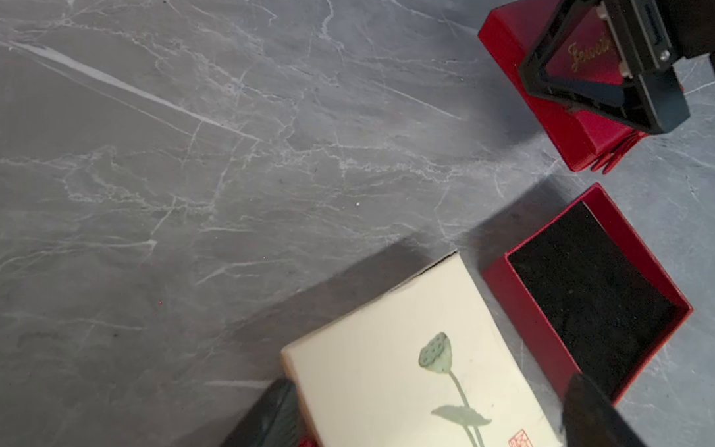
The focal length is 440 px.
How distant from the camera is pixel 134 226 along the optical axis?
0.780ft

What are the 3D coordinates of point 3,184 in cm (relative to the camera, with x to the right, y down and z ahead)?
(-16.0, -2.0, 23.7)

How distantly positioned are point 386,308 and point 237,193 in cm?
10.2

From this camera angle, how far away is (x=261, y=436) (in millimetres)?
84

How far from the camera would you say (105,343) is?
0.727ft

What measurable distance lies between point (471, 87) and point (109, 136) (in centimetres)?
21.2

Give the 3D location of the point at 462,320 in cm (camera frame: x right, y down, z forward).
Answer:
(4.8, 4.0, 20.4)

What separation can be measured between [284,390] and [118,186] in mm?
184

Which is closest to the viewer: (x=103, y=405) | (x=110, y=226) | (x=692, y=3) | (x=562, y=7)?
(x=692, y=3)

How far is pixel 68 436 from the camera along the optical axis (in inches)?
8.31

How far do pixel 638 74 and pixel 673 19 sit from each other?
0.068 ft

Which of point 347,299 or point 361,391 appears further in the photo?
point 347,299

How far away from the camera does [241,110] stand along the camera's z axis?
0.26 meters

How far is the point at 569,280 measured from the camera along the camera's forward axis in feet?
0.76

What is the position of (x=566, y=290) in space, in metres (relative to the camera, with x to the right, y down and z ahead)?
(0.113, 0.034, 0.231)

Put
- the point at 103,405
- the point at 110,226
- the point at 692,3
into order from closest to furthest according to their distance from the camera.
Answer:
the point at 692,3 < the point at 103,405 < the point at 110,226

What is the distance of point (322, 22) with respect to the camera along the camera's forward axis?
0.954 ft

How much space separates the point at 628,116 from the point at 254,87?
0.20 metres

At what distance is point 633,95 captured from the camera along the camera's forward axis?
0.14 meters

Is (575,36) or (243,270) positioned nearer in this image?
(575,36)

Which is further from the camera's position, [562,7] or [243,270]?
[243,270]

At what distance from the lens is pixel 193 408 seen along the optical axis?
0.715 ft

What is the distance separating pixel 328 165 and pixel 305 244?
4.5 cm
